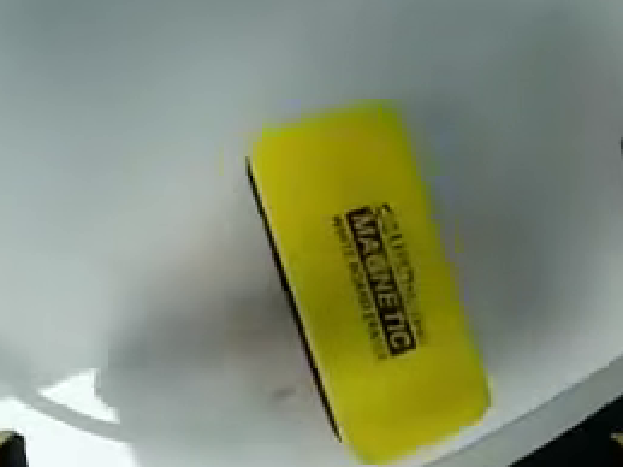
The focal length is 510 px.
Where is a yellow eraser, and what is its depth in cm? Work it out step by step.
Location: (335, 176)
Edge pixels: (295, 306), (443, 256)
Size in pixels = √((443 − 295)² + (306 − 256)²) = 156 px
True size ≈ 4.8 cm
Distance from the camera = focal length × true size / size in pixels = 510 × 4.8 / 156 = 15.7 cm
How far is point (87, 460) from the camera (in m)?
0.15
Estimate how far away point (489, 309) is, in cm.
18.2
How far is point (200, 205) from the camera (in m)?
0.17
